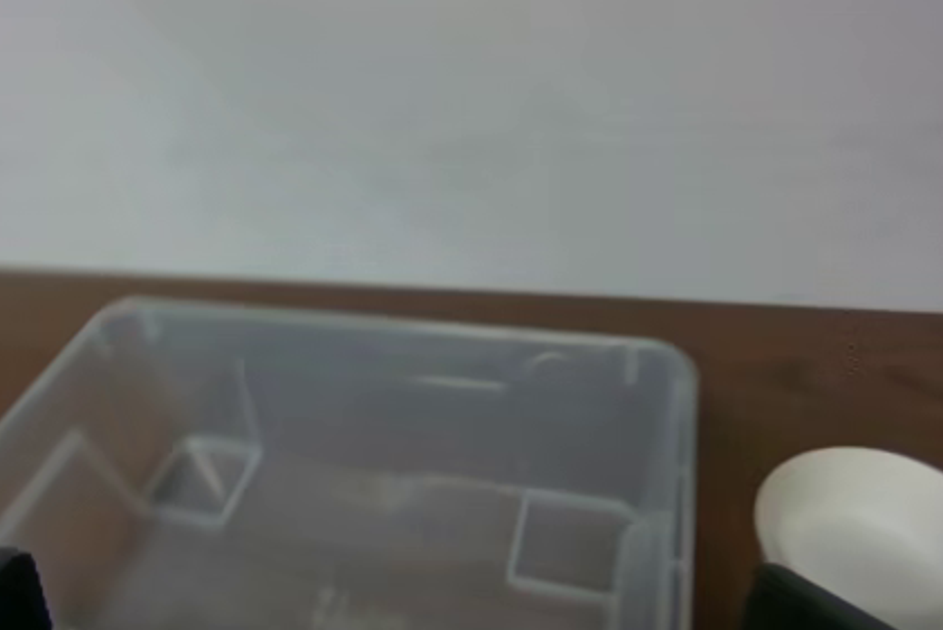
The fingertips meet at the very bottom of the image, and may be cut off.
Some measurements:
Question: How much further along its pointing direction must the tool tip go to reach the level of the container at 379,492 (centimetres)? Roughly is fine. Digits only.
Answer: 36

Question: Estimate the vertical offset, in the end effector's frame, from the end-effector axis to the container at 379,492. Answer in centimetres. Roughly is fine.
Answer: down by 23

